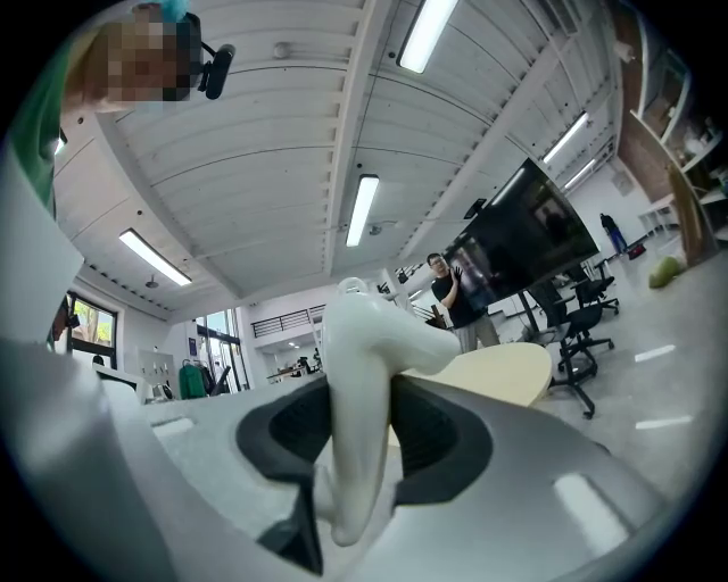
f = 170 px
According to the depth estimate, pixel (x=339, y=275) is 12 ft from the camera.
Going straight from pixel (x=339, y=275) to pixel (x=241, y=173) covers 9 ft.
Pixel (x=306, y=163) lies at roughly 5 ft from the camera.
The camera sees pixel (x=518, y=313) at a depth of 13 ft.
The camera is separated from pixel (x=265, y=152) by 4 ft.
